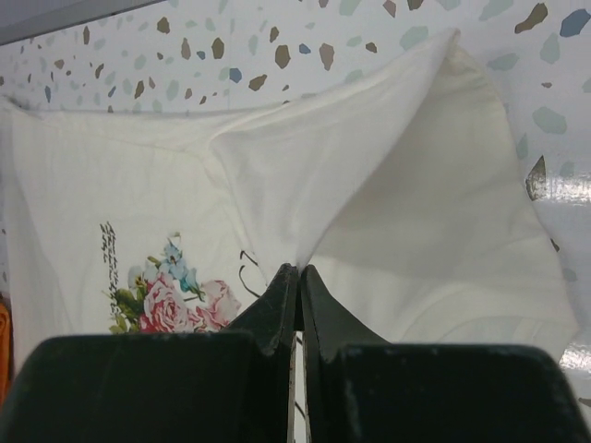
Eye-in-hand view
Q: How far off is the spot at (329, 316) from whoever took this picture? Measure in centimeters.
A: Roughly 8.9 cm
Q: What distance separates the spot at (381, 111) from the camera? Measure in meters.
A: Roughly 0.261 m
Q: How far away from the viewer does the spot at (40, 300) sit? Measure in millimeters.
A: Roughly 517 mm
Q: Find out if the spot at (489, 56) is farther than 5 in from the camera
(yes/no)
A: Yes
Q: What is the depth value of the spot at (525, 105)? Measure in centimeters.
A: Roughly 22.2 cm
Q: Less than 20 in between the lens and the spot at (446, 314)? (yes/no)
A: Yes
